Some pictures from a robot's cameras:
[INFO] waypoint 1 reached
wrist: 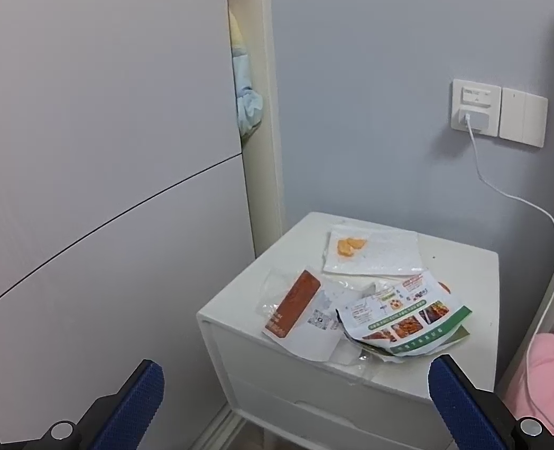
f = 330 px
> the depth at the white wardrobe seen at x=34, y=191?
29.6 cm
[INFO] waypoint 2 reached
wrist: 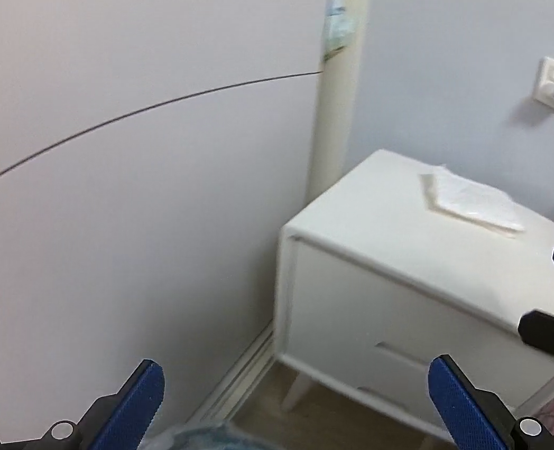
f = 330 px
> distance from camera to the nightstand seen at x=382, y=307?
32.5 cm
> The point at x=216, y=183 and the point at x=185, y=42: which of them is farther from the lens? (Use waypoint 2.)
the point at x=216, y=183
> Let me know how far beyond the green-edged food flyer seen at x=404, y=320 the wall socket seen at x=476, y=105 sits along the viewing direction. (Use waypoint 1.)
8.1 cm
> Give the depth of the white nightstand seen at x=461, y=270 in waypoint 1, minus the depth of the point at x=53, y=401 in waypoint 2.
20.1 cm
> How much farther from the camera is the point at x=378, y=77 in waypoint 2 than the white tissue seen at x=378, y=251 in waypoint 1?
7.5 cm
